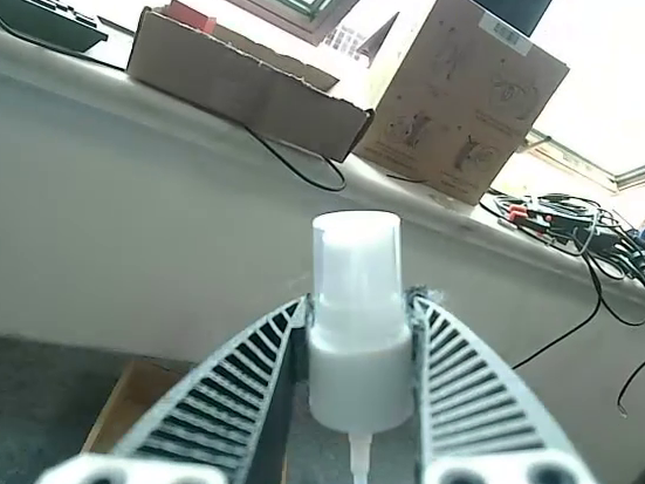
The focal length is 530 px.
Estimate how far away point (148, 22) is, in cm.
36.1
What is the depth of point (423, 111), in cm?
54.3
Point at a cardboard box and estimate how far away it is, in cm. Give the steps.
Pixel: (461, 84)
Endpoints: (378, 52), (519, 144)
Apparent span = sqrt((519 - 378)**2 + (144 - 52)**2) = 168 px
True span ~ 18.8 cm
Depth = focal length * true span / apparent span = 530 * 18.8 / 168 = 59.3 cm
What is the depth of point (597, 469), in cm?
102.1
